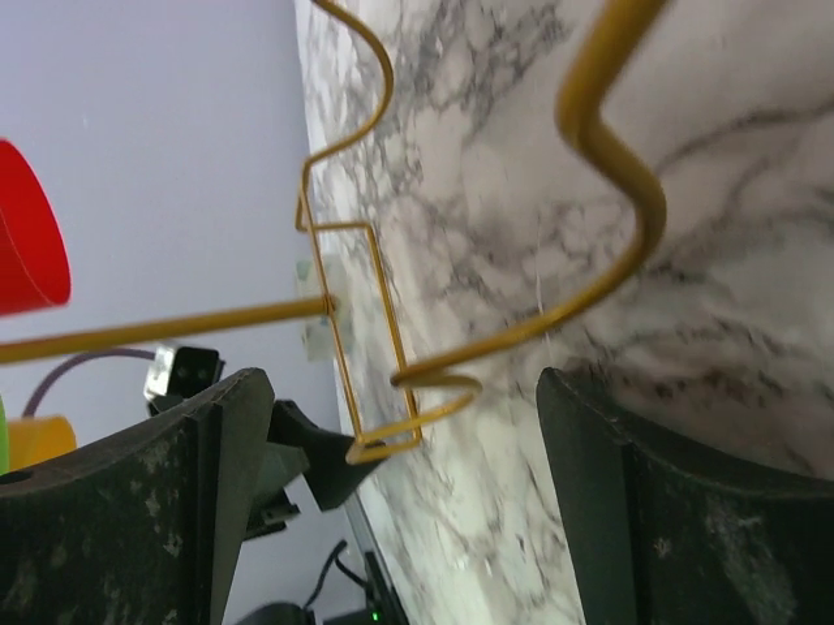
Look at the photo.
[request] Looking down from my wrist, is the red cup off to my left?
[reply] Yep.
[request] If we only count the gripper's forward direction, how far is the red cup from the fingertips? Give it in centimetres. Just the number.
[reply] 10.3
